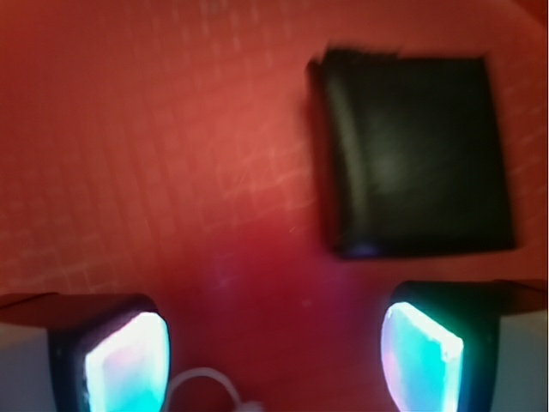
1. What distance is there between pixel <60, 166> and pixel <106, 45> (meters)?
0.054m.
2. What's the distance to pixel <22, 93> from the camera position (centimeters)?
11.2cm.
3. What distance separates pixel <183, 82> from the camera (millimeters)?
112mm.
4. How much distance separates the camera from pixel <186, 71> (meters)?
0.113m.
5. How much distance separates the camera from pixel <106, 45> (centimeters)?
11.3cm.
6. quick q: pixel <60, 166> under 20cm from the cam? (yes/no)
Yes.
